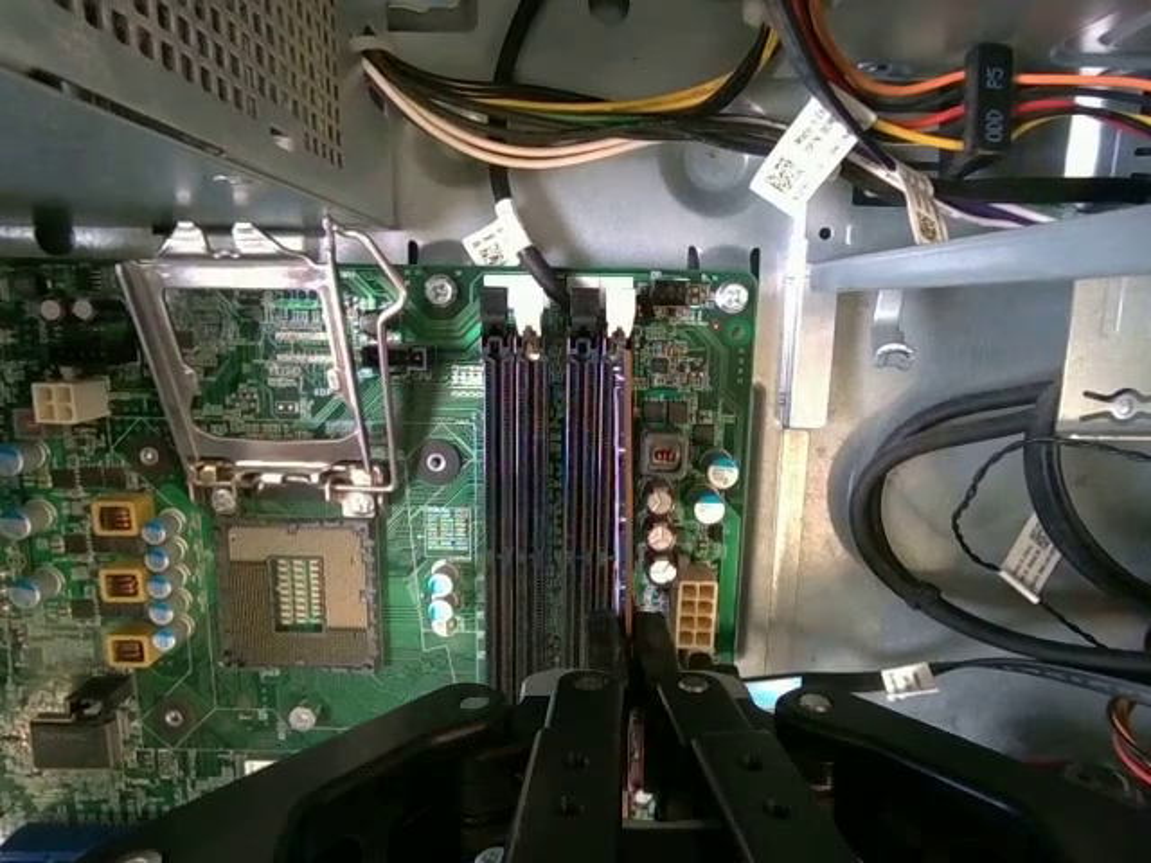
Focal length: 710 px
### will need to grip the open CPU socket, how wide is it
Answer in a sentence.
My estimate is 4.1cm.

### how far is it the open CPU socket at pixel (297, 596) to the ram at pixel (628, 542)
Tell me briefly.
Around 9.1cm.

### Guess how far the ram is from the lens. Tell me briefly.
About 17.4cm from the camera.

